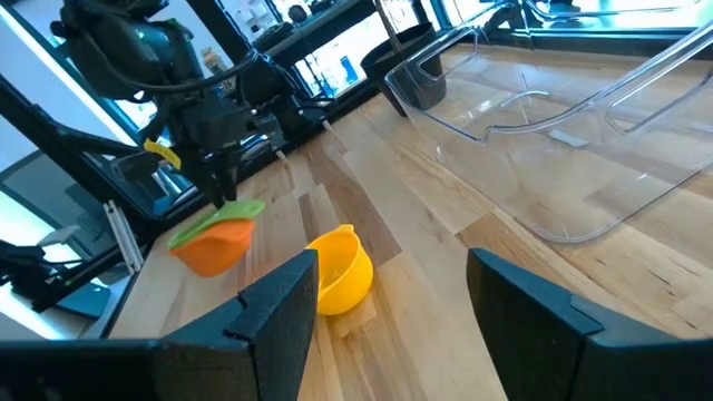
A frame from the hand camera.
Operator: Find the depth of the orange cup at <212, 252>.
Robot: 39.0 cm
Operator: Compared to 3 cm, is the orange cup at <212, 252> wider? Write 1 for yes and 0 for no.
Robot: 1
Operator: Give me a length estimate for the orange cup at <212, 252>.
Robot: 8.0 cm
